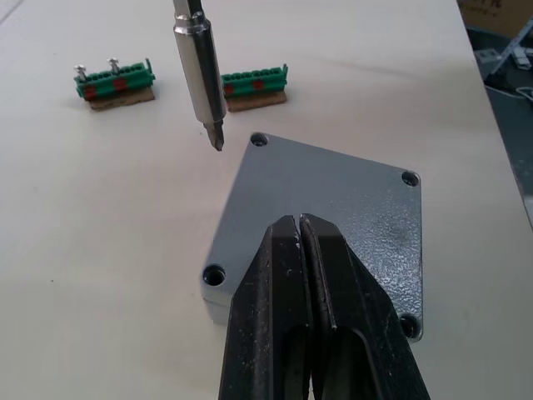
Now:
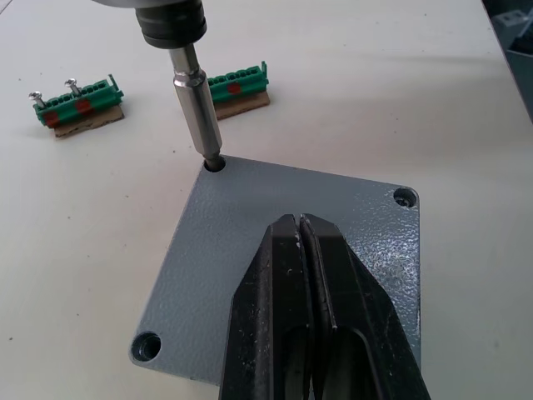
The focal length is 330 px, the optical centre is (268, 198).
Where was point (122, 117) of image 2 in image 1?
[153, 98]
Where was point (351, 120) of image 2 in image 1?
[356, 123]
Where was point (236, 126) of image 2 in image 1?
[256, 117]
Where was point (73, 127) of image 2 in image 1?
[108, 102]
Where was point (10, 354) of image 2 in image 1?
[54, 293]
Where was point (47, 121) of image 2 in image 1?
[85, 93]
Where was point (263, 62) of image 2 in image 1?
[285, 65]
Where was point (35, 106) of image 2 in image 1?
[76, 78]
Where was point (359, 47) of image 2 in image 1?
[364, 62]
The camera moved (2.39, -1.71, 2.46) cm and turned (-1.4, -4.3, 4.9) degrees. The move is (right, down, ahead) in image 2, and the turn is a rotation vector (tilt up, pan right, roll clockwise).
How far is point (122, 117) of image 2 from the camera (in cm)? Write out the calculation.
Same point in image 1: (153, 98)
Lens distortion: small
Corrected for the turn = (153, 98) rotated by (1.4, 4.3, -4.9) degrees = (171, 101)
Shift in x = 171 - 122 = 49 px
Pixels from centre = 171 - 268 = -97 px
Depth = (focal length * move right - pixels from centre * move ahead) / shift = (330 * 2.39 - (-97) * 2.46) / 49 = (788.7 - (-238.62)) / 49 = 1027.32 / 49 = 21.0 cm
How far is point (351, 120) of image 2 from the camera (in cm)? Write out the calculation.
Same point in image 1: (356, 123)
Lens distortion: small
Corrected for the turn = (356, 123) rotated by (1.4, 4.3, -4.9) degrees = (376, 104)
Shift in x = 376 - 351 = 25 px
Pixels from centre = 376 - 268 = 108 px
Depth = (focal length * move right - pixels from centre * move ahead) / shift = (330 * 2.39 - 108 * 2.46) / 25 = (788.7 - 265.68) / 25 = 523.02 / 25 = 20.9 cm
